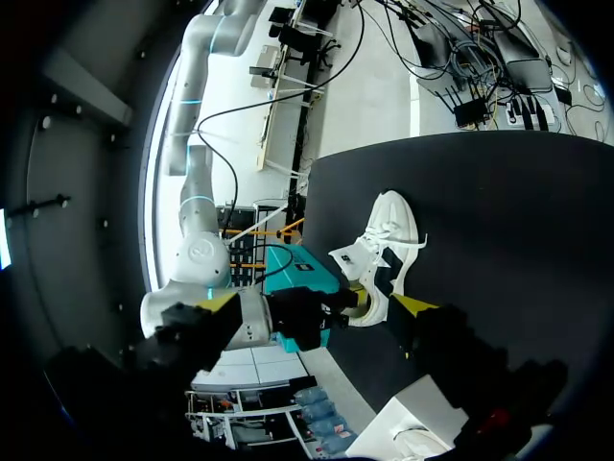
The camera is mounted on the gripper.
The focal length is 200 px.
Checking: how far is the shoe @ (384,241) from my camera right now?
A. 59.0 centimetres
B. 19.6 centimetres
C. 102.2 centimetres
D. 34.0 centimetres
D
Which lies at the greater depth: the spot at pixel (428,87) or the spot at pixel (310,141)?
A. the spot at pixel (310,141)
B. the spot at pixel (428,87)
A
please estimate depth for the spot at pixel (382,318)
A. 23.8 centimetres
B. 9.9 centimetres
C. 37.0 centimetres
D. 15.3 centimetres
C
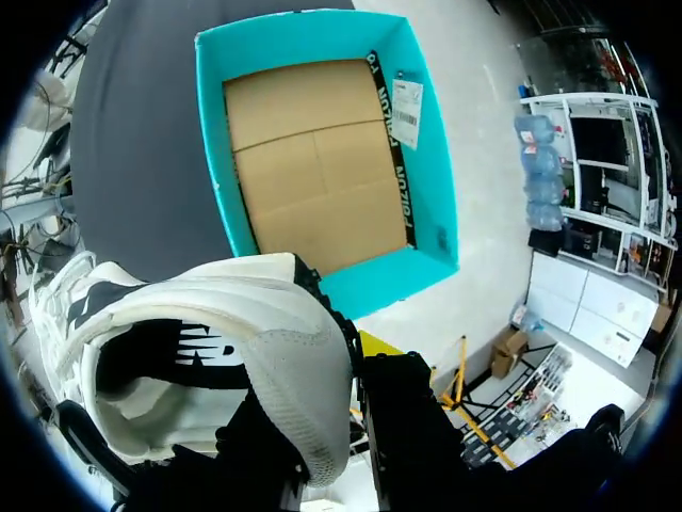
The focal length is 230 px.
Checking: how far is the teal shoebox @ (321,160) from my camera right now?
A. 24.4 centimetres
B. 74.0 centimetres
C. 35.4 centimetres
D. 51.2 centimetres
C
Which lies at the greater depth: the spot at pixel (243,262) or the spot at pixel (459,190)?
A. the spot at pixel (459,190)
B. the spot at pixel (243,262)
A
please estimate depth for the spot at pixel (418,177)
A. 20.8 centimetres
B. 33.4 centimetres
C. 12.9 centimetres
B
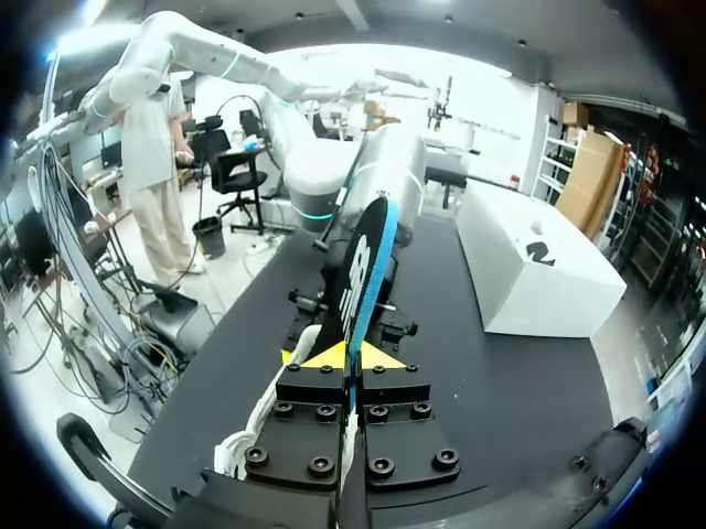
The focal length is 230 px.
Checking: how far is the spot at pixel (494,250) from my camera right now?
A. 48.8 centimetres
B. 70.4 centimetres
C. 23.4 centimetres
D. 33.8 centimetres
D
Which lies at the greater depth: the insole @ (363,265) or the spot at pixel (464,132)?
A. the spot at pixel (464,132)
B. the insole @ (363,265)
A
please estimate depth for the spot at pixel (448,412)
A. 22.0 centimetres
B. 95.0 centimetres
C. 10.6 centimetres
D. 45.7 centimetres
A
